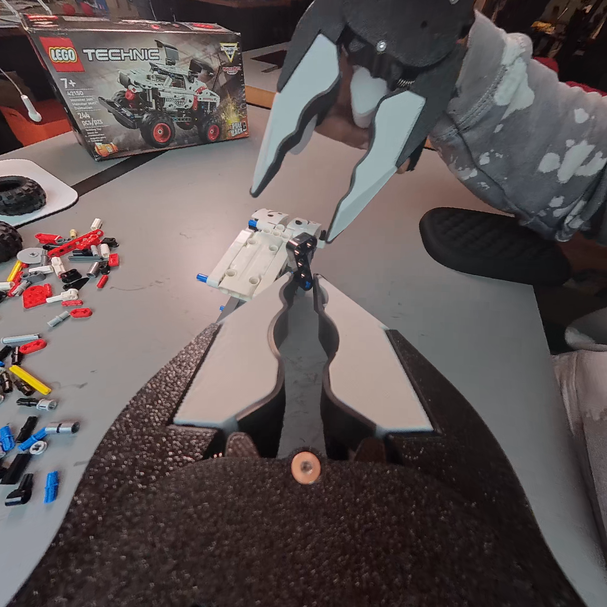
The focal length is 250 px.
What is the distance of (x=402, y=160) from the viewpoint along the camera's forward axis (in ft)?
0.533

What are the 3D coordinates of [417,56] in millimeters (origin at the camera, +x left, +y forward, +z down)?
(-67, 149, -144)

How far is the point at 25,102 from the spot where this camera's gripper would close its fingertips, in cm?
39.2

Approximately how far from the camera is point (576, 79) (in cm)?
278.9

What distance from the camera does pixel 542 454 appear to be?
19.6 cm

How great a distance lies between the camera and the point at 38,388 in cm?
18.6

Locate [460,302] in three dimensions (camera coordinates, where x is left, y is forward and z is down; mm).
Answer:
(-177, 287, -1)

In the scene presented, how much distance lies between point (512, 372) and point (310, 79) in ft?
0.951

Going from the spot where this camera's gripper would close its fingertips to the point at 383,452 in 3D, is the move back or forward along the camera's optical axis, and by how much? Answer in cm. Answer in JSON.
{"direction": "back", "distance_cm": 9.5}

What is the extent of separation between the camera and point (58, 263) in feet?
0.836

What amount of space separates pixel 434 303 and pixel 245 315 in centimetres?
24.6

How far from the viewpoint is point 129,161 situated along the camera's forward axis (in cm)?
40.6

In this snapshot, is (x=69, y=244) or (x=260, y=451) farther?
(x=69, y=244)

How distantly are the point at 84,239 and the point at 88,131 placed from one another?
20.4 centimetres

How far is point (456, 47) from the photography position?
149mm

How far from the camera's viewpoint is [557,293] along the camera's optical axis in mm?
354

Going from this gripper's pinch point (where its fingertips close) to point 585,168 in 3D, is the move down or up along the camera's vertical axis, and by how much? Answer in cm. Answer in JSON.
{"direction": "up", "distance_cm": 11.5}

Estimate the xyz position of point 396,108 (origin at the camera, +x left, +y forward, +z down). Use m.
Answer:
(-0.058, 0.158, -0.121)

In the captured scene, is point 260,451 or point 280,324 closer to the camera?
point 280,324

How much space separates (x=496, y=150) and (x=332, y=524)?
0.325 m

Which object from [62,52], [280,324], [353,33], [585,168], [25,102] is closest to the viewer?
[280,324]

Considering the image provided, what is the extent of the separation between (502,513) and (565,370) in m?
0.280

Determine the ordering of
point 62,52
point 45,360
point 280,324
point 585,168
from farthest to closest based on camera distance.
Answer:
1. point 62,52
2. point 585,168
3. point 45,360
4. point 280,324

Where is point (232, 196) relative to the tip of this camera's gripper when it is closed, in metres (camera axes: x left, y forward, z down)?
(0.103, 0.220, -0.142)

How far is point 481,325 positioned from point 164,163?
1.653ft

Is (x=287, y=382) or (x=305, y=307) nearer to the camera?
(x=287, y=382)

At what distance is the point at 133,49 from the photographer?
33.8cm
